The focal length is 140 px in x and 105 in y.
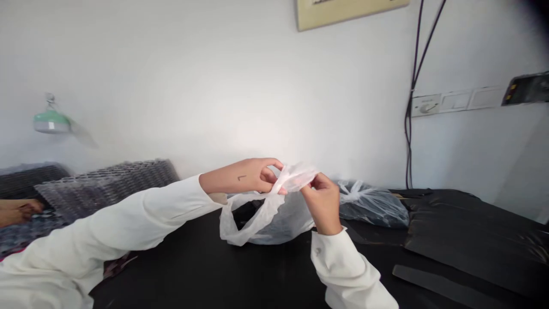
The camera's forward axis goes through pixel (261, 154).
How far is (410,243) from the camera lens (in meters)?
0.37

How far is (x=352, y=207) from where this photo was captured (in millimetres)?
503

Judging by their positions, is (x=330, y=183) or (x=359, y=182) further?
(x=359, y=182)

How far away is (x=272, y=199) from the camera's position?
0.813 ft

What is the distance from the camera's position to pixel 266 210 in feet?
0.86

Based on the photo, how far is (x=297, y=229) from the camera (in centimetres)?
36.0

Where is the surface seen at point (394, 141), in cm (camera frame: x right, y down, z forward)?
(55.2, -7.4, 56.8)

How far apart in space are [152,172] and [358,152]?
0.95 metres

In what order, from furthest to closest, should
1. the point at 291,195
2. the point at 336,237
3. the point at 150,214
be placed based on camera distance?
the point at 291,195 → the point at 336,237 → the point at 150,214

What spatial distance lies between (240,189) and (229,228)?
218mm

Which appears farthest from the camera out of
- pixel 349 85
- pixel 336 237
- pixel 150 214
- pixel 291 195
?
pixel 349 85

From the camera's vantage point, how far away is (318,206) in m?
0.23

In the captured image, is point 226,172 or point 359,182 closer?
point 226,172

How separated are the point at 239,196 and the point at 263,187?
16.8 centimetres

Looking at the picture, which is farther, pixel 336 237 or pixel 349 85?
pixel 349 85

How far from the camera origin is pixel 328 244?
22.2cm

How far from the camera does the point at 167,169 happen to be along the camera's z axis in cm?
71.9

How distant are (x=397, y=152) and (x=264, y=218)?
0.68 metres

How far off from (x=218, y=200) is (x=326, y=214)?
0.606ft

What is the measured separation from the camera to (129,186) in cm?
54.8

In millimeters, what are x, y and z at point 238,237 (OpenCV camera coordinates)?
(-49, 234, 292)

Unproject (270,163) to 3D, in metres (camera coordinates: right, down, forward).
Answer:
(0.015, 0.021, 0.235)

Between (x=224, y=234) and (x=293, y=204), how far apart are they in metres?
0.18
